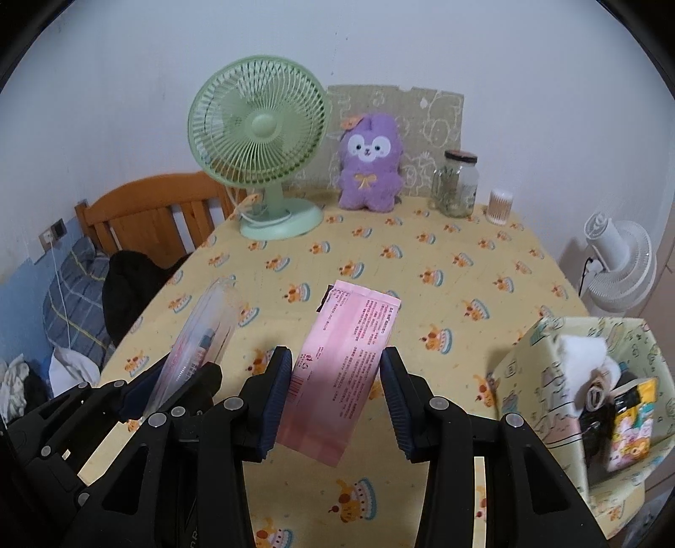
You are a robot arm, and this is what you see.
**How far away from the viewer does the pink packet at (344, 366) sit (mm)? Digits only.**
116

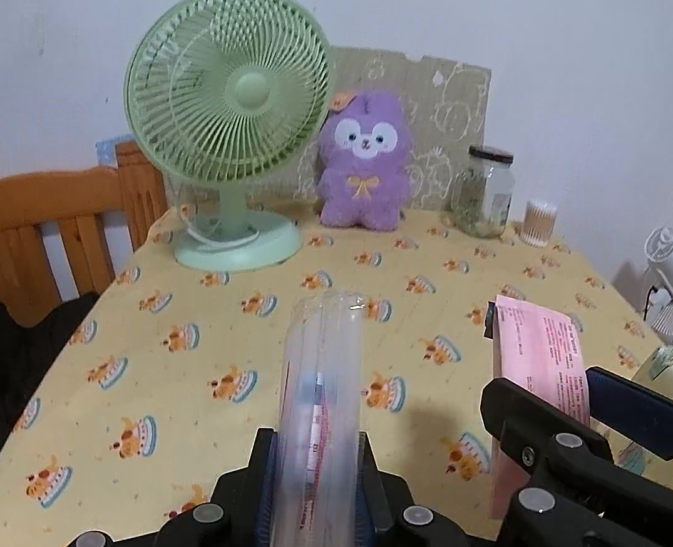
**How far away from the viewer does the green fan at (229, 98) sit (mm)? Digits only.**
314

